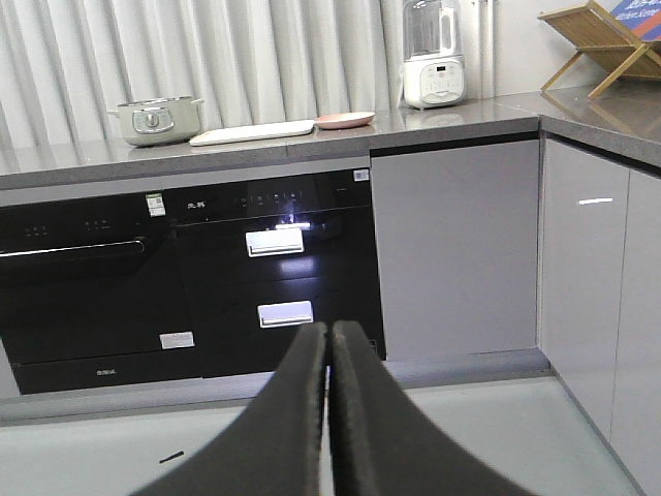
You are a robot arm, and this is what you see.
**Scanning the photo from its left edge to its right, does the centre come after or before the pot seen at (157, 121)?**
after

**Pushing the pot seen at (157, 121) rightward: does that bring it nearer the image centre?**
yes

